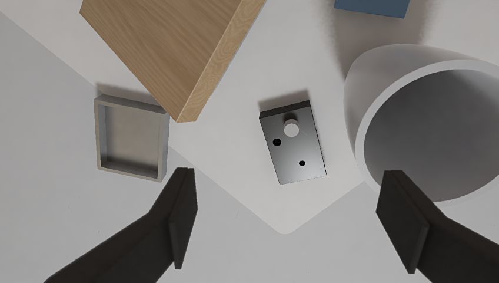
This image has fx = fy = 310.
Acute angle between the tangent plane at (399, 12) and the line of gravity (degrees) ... 90
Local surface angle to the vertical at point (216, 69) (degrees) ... 33
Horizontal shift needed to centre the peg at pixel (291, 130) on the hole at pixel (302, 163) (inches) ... 1.6
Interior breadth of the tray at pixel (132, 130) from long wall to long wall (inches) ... 2.4
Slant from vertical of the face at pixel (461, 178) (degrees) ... 1
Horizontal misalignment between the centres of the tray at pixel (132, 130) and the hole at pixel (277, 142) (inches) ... 5.8
